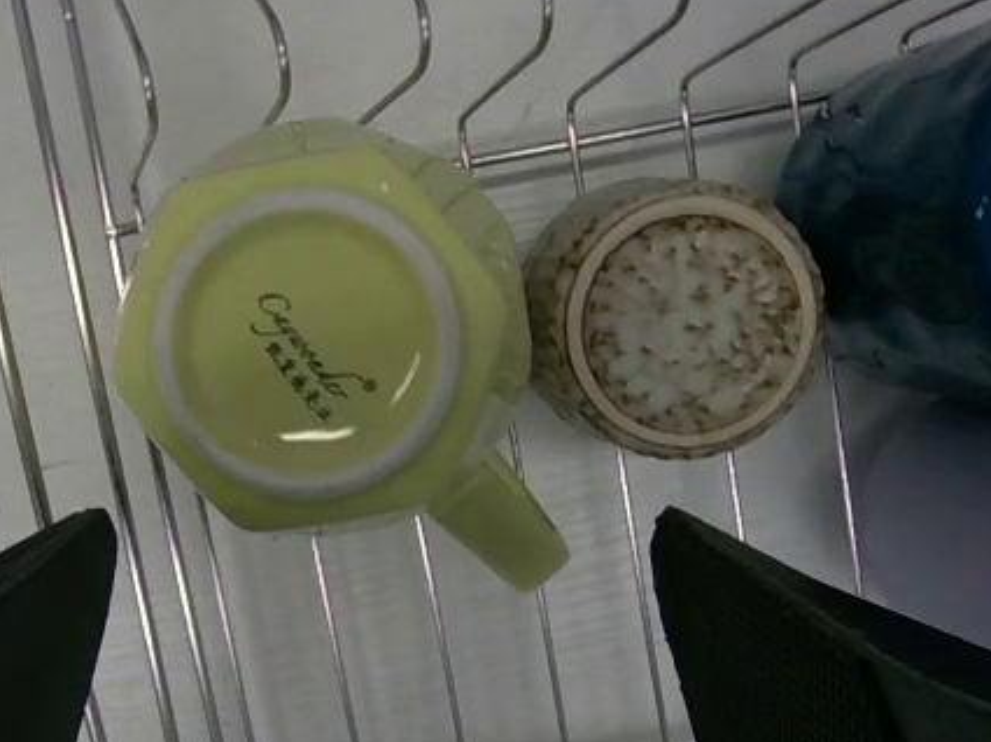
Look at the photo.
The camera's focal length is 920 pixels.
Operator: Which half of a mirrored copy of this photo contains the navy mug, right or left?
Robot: Left
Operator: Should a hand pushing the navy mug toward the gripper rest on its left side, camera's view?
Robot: No
